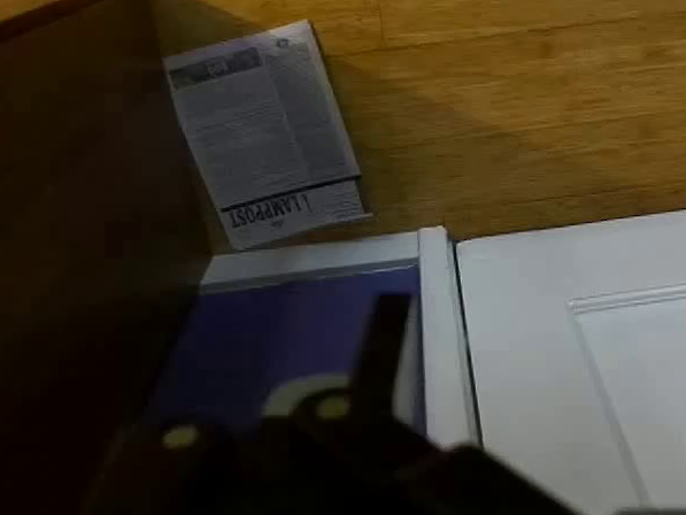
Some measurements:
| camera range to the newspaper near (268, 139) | 1159 millimetres |
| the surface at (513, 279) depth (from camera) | 1073 millimetres |
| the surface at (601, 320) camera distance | 968 millimetres |
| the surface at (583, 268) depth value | 1070 millimetres |
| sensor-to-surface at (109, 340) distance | 883 millimetres |
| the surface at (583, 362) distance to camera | 880 millimetres |
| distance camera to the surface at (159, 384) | 987 millimetres |
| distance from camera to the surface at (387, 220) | 1206 millimetres |
